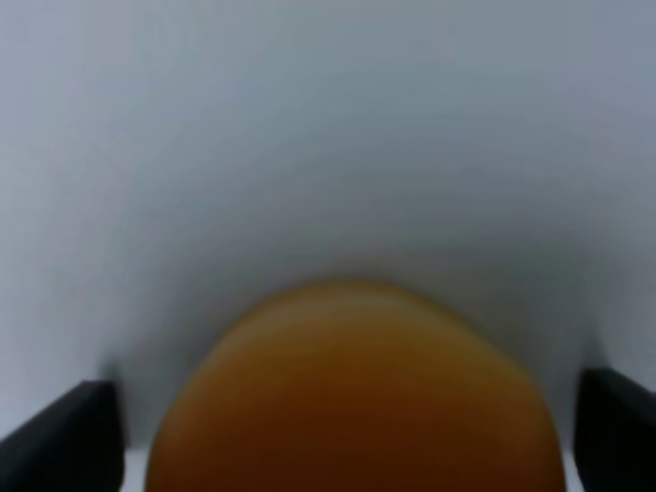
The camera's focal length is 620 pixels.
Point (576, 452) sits 120 millimeters from the camera.
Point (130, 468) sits 133 millimeters from the camera.
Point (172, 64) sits 109 millimeters from the camera.
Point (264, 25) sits 106 millimeters from the camera.
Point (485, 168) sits 112 millimeters from the camera.
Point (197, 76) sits 109 millimeters from the camera.
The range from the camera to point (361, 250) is 117 millimeters.
